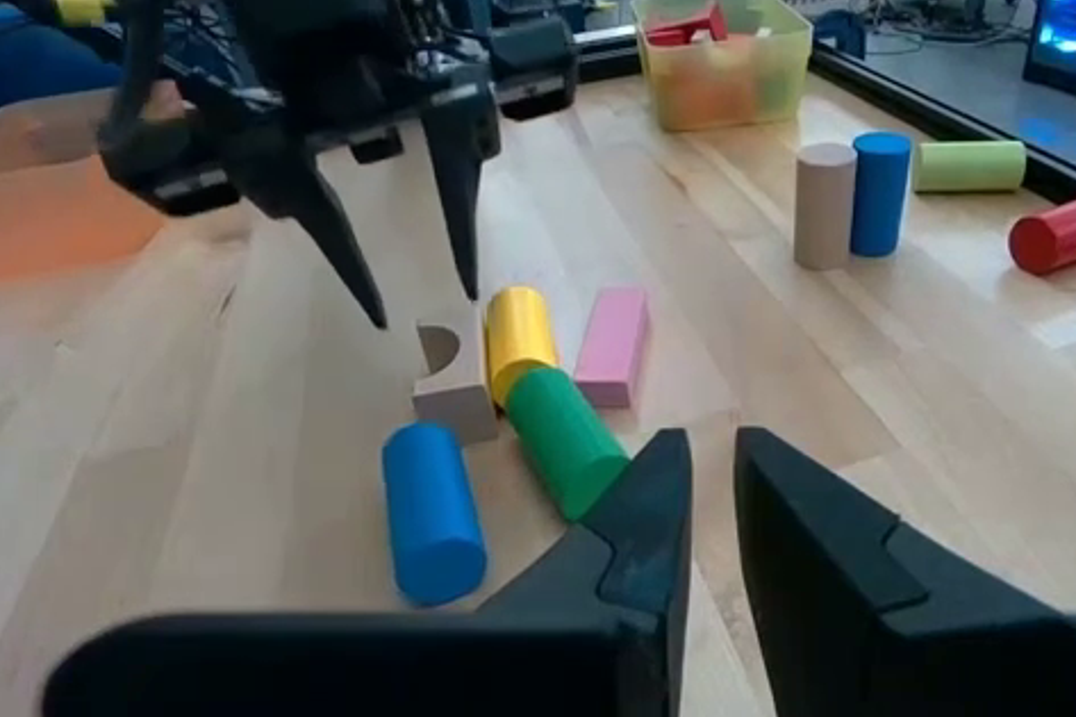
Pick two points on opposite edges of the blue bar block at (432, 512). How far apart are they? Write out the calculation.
Physical size ≈ 2.8 cm
Opposite edges: (389, 519), (475, 507)
Apparent size = √((475 − 389)² + (519 − 507)²) = 87 px
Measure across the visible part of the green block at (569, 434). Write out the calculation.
Physical size ≈ 3.0 cm
Opposite edges: (530, 460), (598, 415)
Apparent size = √((598 − 530)² + (460 − 415)²) = 82 px
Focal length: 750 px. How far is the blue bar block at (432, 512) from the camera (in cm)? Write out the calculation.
Distance = focal length × physical size / apparent size = 750 × 2.8 / 87 = 24.1 cm
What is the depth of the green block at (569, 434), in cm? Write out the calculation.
Distance = focal length × physical size / apparent size = 750 × 3.0 / 82 = 27.4 cm
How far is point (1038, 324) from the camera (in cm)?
34.7
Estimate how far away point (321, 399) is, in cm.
34.7
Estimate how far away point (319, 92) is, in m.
0.280
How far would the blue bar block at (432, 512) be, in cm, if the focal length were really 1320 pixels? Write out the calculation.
Distance = focal length × physical size / apparent size = 1320 × 2.8 / 87 = 42.5 cm
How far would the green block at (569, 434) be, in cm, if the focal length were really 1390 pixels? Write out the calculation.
Distance = focal length × physical size / apparent size = 1390 × 3.0 / 82 = 50.9 cm
